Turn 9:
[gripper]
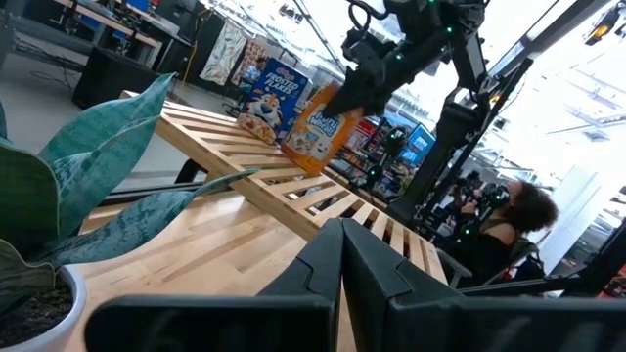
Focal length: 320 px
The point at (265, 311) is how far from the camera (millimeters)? Approximately 34 mm.
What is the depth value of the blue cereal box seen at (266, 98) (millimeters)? Approximately 503 mm.
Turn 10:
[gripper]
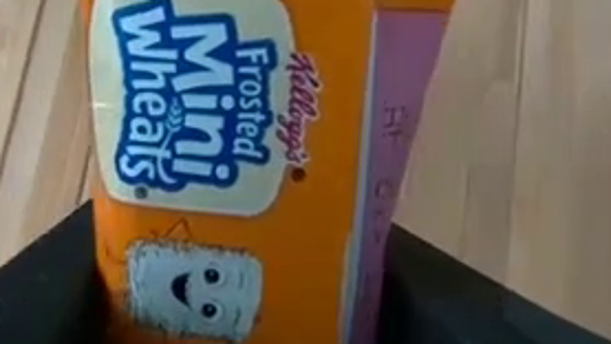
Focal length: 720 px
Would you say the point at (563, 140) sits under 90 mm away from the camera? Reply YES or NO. NO.
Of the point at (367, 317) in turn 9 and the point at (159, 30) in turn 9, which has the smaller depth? The point at (367, 317) in turn 9.
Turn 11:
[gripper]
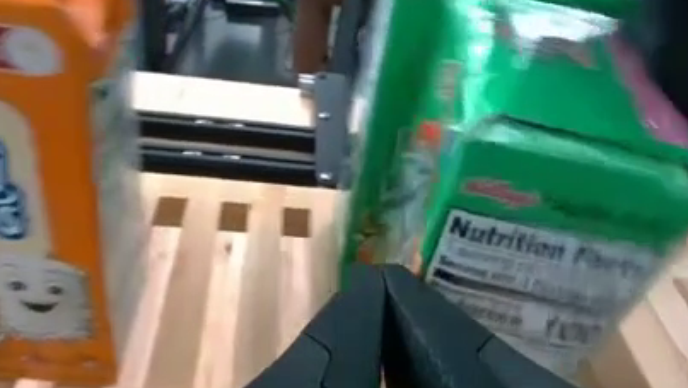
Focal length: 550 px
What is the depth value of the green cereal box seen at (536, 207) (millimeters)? Approximately 94 mm.
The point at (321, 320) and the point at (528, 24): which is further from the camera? The point at (528, 24).
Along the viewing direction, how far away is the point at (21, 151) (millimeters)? Approximately 116 mm.
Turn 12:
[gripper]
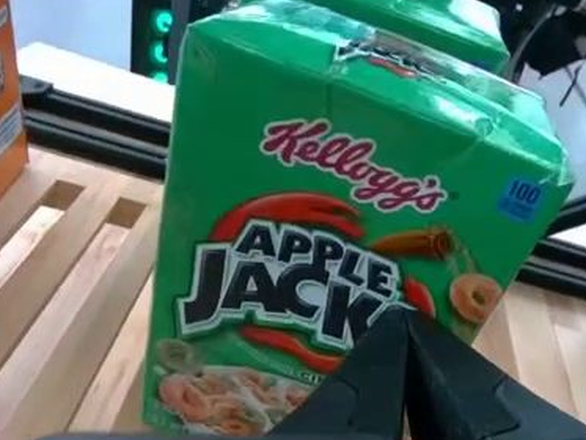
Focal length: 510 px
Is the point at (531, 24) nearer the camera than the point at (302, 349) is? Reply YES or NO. NO.
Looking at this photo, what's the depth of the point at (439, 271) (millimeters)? Approximately 101 mm.
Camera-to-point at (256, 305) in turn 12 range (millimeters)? Approximately 119 mm.
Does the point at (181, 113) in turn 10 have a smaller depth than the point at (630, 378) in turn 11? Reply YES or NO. YES.
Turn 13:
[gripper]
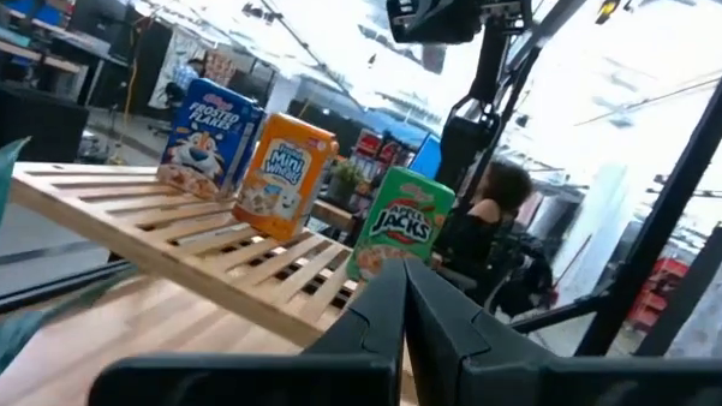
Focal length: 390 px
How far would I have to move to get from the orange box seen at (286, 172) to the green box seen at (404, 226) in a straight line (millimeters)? Approximately 138 mm.
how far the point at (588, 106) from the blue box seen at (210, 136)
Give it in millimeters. Approximately 5265 mm.
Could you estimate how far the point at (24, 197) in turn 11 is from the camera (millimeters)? Approximately 123 mm.
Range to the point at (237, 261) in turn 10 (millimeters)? Approximately 72 mm.
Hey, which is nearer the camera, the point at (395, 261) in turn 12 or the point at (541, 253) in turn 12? The point at (395, 261) in turn 12.
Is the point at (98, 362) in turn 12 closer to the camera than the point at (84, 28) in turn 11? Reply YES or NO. NO.
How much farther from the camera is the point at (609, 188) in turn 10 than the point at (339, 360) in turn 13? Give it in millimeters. 179 mm.
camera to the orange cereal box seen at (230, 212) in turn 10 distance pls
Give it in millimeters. Approximately 70 mm.
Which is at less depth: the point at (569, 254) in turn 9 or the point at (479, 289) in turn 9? The point at (479, 289) in turn 9.
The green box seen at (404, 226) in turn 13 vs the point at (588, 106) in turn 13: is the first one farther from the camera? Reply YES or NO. NO.
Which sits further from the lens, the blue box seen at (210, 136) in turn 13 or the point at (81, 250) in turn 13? The point at (81, 250) in turn 13.
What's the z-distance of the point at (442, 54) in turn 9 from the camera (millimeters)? Approximately 454 mm.
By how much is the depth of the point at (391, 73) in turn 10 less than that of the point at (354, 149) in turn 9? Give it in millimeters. 2196 mm.
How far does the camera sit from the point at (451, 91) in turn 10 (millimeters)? Approximately 217 mm.
